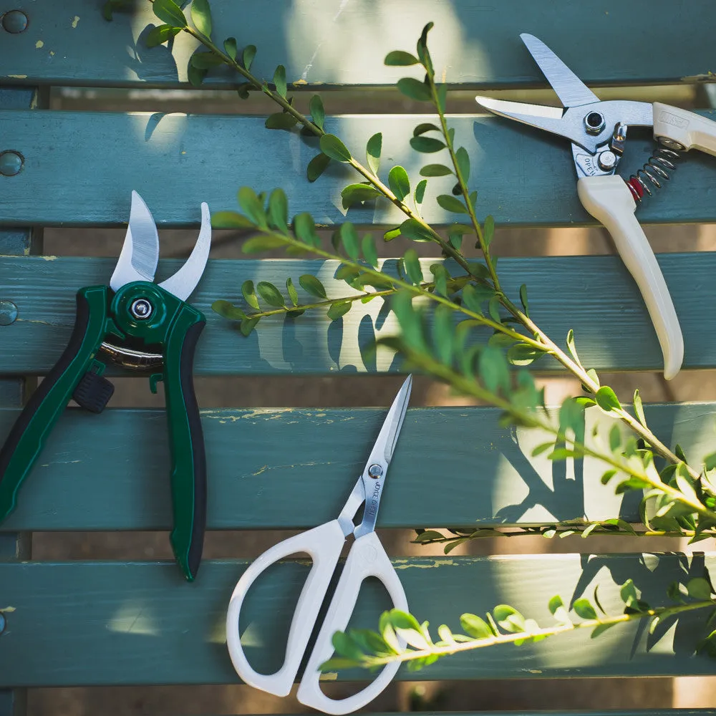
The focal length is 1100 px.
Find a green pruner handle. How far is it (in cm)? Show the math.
Location: (185, 441)
Edge pixels: (182, 303), (189, 581)
Size in the image = √((189 - 182)² + (581 - 303)²) = 278 px
Actual size ≈ 12.8 cm
Depth = focal length · actual size / size in the image = 1100 · 12.8 / 278 = 50.6 cm
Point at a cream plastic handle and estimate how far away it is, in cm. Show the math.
Location: (636, 259)
Edge pixels: (598, 176), (680, 368)
Size in the image = √((680 - 598)² + (368 - 176)²) = 209 px
Actual size ≈ 10.3 cm
Depth = focal length · actual size / size in the image = 1100 · 10.3 / 209 = 54.2 cm
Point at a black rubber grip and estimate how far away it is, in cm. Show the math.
Location: (196, 446)
Edge pixels: (190, 326), (194, 575)
Size in the image = √((194 - 190)² + (575 - 326)²) = 249 px
Actual size ≈ 11.6 cm
Depth = focal length · actual size / size in the image = 1100 · 11.6 / 249 = 51.2 cm
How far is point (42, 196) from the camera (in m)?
0.544
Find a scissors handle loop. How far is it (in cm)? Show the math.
Location: (305, 607)
Edge pixels: (250, 684), (334, 520)
Size in the image = √((334 - 250)² + (684 - 520)²) = 184 px
Actual size ≈ 8.6 cm
Depth = focal length · actual size / size in the image = 1100 · 8.6 / 184 = 51.4 cm
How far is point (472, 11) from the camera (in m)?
0.567
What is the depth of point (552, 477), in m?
0.545
